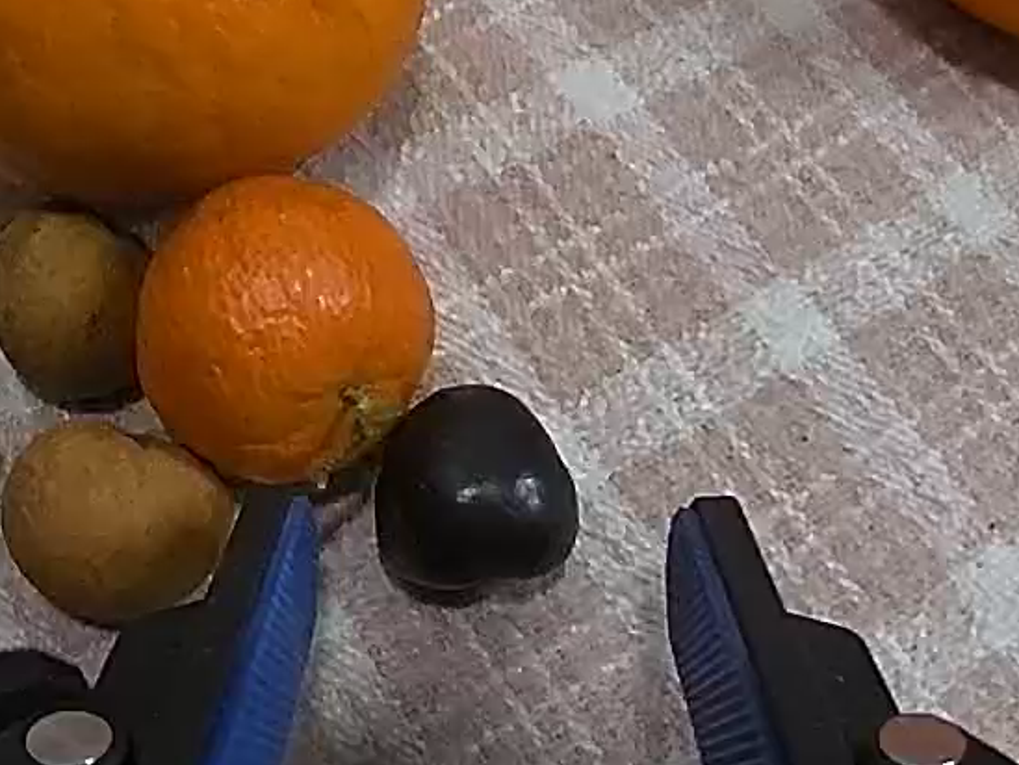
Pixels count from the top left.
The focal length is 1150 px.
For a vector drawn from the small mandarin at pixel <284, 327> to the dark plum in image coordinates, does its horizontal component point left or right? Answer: Right.
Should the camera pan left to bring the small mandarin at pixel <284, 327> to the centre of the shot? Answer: Yes.
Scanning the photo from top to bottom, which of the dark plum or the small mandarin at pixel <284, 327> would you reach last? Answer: The dark plum.
